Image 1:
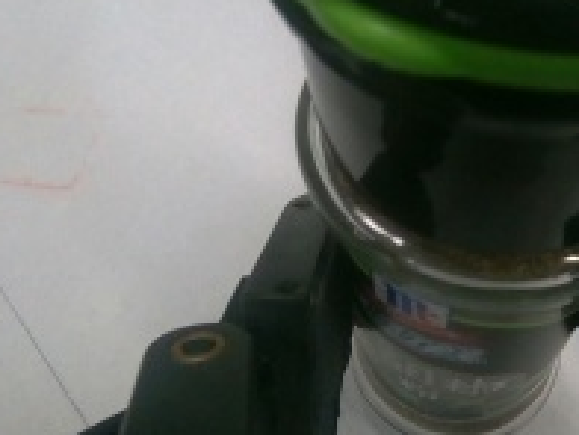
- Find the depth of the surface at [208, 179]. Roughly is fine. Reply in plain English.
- The depth at the surface at [208, 179] is 16 cm.
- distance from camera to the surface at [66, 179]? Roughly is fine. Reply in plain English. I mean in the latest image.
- The distance from the camera to the surface at [66, 179] is 17 cm.
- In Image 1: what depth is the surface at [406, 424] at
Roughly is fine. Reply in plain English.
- From where the picture was taken, the surface at [406, 424] is about 12 cm away.
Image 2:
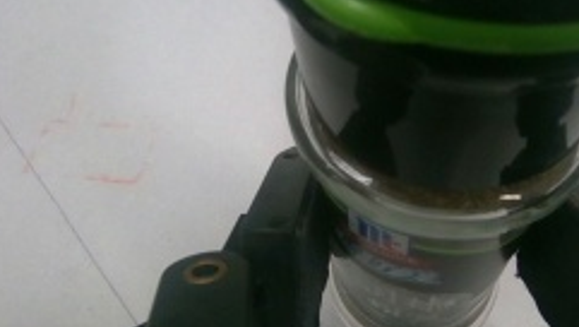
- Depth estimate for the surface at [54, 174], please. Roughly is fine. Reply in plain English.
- The surface at [54, 174] lies at roughly 20 cm from the camera.
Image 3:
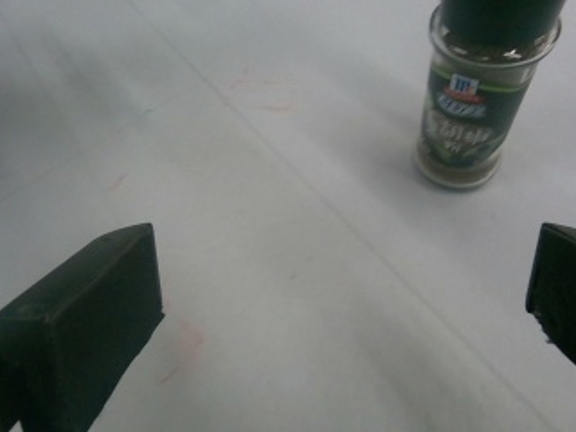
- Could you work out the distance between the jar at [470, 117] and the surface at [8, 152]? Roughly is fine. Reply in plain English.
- Measured in 3D, the distance from the jar at [470, 117] to the surface at [8, 152] is 28 cm.
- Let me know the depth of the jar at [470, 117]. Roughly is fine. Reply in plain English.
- From where the picture was taken, the jar at [470, 117] is about 15 cm away.
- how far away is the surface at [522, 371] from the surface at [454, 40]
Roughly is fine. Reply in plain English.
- Measured in 3D, the distance from the surface at [454, 40] to the surface at [522, 371] is 12 cm.
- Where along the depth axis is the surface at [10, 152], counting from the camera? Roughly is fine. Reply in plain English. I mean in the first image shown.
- The camera is separated from the surface at [10, 152] by 18 cm.
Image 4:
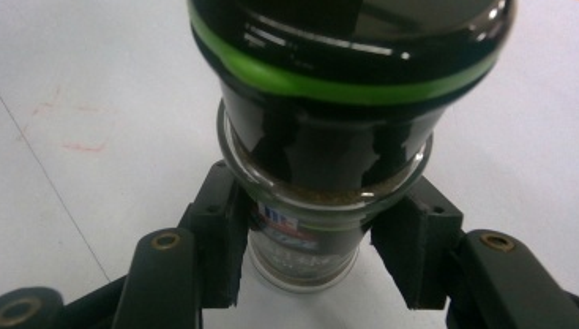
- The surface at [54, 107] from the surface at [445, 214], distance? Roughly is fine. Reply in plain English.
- A straight line from the surface at [54, 107] to the surface at [445, 214] would be 18 cm long.
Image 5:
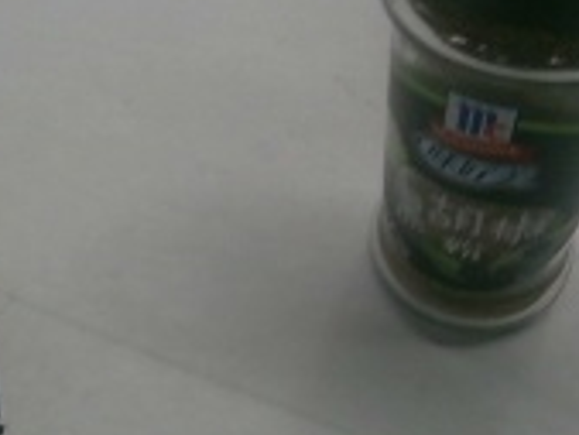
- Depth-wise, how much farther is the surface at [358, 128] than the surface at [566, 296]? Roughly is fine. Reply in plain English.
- The surface at [358, 128] sits deeper in the scene than the surface at [566, 296], by 3 cm.
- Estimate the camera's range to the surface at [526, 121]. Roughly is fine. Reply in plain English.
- The surface at [526, 121] is at a depth of 10 cm.
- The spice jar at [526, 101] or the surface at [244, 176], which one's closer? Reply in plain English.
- In the comparison between the surface at [244, 176] and the spice jar at [526, 101], the closer to the camera is the spice jar at [526, 101].
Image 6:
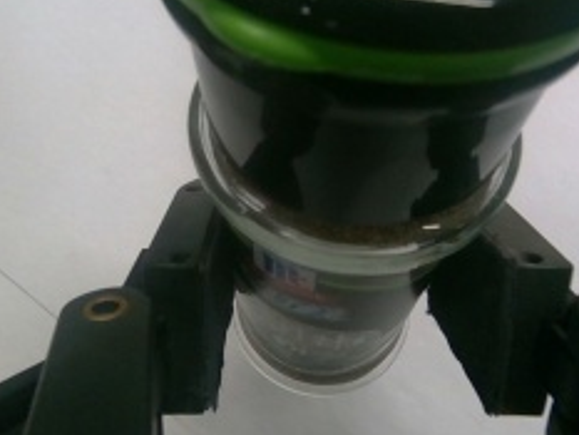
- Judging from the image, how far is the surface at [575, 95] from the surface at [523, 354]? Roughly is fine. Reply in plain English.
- The estimated distance from the surface at [523, 354] to the surface at [575, 95] is 20 cm.
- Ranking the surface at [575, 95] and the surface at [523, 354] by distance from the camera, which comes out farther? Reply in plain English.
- Of the pair the surface at [575, 95] and the surface at [523, 354], the one farther out is the surface at [575, 95].
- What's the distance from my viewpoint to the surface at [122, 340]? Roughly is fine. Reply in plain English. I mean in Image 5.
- The distance between the lens and the surface at [122, 340] is 16 cm.
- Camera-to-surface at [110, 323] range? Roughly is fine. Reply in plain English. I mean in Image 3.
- The surface at [110, 323] is at a depth of 7 cm.
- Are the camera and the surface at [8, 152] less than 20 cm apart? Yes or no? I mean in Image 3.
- no
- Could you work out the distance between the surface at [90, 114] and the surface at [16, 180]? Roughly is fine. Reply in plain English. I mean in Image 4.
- The surface at [16, 180] lies at a distance from the surface at [90, 114] of about 4 cm.
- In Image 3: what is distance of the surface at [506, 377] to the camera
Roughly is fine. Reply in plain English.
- The surface at [506, 377] lies at roughly 14 cm from the camera.
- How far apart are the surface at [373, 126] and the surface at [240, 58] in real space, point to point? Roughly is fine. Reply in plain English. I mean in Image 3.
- Measured point to point, the surface at [373, 126] and the surface at [240, 58] are 11 cm apart.
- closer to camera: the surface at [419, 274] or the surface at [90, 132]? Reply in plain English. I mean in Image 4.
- In the comparison between the surface at [419, 274] and the surface at [90, 132], the closer to the camera is the surface at [419, 274].
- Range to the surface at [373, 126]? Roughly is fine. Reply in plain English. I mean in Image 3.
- The surface at [373, 126] sits 22 cm from the camera.
